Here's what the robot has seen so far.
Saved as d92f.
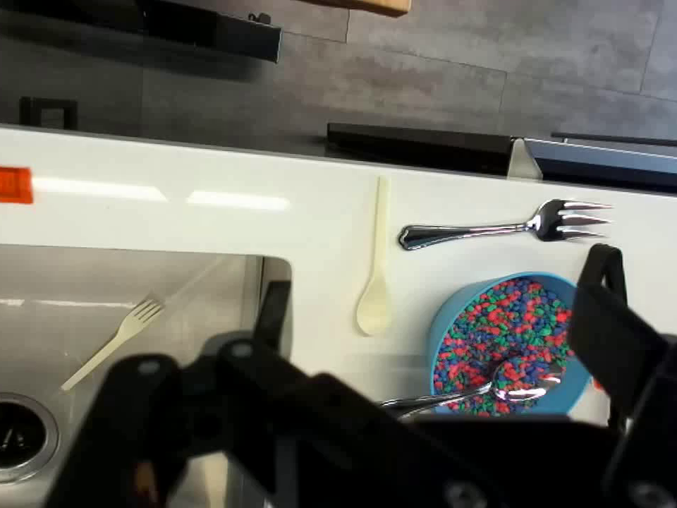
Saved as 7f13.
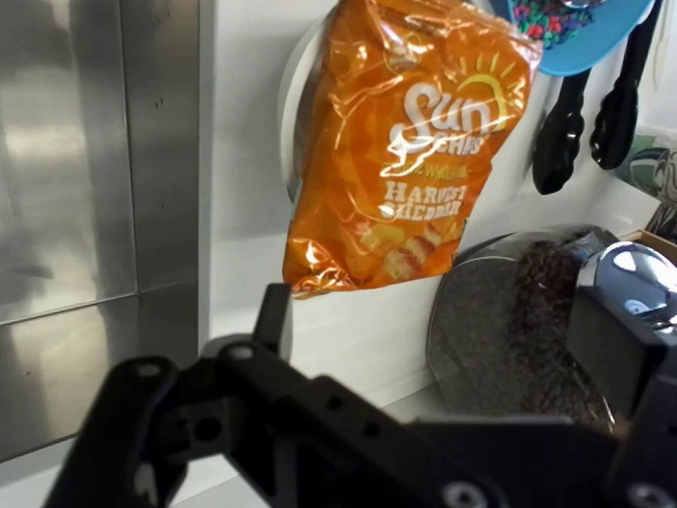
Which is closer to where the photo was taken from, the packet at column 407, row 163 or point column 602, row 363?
point column 602, row 363
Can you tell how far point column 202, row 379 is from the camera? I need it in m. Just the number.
0.114
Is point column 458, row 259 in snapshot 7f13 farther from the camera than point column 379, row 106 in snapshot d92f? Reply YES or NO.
NO
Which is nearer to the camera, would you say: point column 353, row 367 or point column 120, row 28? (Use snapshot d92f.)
point column 353, row 367
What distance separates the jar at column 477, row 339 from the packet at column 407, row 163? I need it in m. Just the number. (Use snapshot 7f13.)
0.247
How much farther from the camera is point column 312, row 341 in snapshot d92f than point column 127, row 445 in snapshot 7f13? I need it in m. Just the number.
0.397
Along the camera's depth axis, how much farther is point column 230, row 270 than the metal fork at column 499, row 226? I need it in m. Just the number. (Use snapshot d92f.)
0.121
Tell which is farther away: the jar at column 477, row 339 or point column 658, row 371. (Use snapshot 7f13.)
jar at column 477, row 339
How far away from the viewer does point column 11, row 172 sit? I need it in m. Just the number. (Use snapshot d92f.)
0.380
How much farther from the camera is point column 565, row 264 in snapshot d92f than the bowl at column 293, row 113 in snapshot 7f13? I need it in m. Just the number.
0.304
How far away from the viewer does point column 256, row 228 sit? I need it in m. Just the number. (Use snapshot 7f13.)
0.326
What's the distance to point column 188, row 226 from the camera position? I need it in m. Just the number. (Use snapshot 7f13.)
0.338
